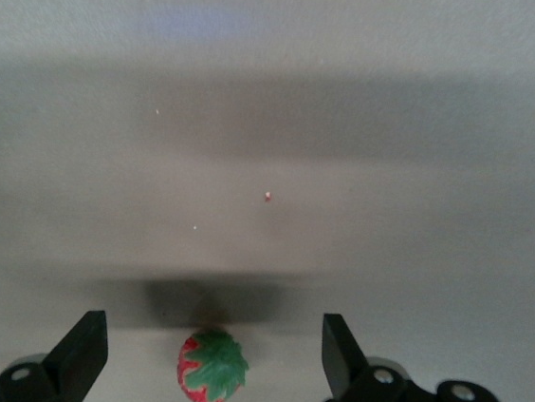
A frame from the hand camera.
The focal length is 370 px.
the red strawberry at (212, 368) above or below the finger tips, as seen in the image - Below
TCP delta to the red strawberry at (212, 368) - Left by 0.2 centimeters / down by 1.8 centimeters / back by 0.8 centimeters
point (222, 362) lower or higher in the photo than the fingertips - Lower
